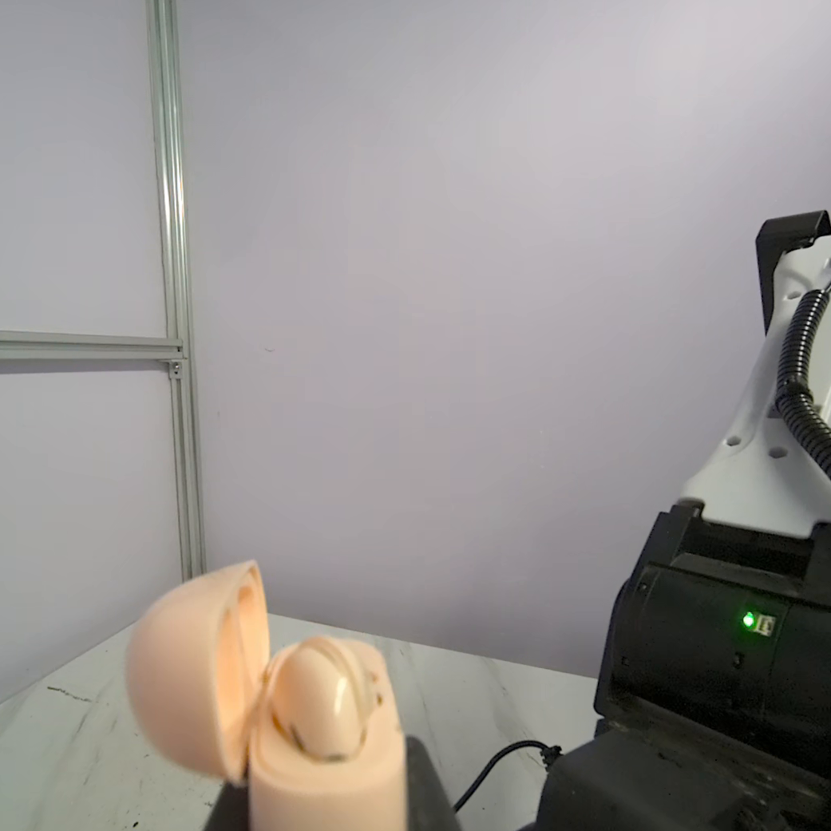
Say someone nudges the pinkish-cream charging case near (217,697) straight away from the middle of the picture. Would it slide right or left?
Left.
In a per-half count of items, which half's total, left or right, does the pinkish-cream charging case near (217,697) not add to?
Right.
